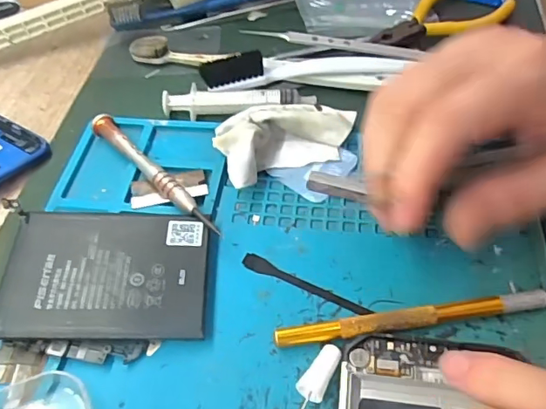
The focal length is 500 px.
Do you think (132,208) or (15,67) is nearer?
(132,208)

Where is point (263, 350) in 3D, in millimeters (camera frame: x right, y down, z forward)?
(-4, 62, 212)

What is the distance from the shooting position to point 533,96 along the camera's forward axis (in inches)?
7.44

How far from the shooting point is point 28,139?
11.74 inches

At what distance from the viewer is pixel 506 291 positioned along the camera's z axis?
223 millimetres

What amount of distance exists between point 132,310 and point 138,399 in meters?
0.037

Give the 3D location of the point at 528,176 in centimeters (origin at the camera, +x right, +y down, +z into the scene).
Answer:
(10.0, -1.1, 20.0)

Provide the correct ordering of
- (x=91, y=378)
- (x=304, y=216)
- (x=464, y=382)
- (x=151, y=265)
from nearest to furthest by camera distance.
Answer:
(x=464, y=382), (x=91, y=378), (x=151, y=265), (x=304, y=216)

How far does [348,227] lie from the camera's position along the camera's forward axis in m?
0.250

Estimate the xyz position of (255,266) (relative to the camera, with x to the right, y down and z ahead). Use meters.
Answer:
(-0.008, 0.029, 0.237)

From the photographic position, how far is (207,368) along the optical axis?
0.683 feet

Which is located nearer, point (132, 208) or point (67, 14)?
point (132, 208)

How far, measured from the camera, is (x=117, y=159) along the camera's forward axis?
283mm

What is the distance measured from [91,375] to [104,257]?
0.051 meters

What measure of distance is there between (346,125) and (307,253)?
8.3 cm

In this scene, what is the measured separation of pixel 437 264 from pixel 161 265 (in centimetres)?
12.7

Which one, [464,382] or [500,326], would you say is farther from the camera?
[500,326]

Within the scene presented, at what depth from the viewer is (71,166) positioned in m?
0.278

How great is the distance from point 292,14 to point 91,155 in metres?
0.184

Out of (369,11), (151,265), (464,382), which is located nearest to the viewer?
(464,382)

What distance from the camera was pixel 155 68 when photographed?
0.337 meters

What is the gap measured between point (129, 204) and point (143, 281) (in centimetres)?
5.3

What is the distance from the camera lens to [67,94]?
33.3cm
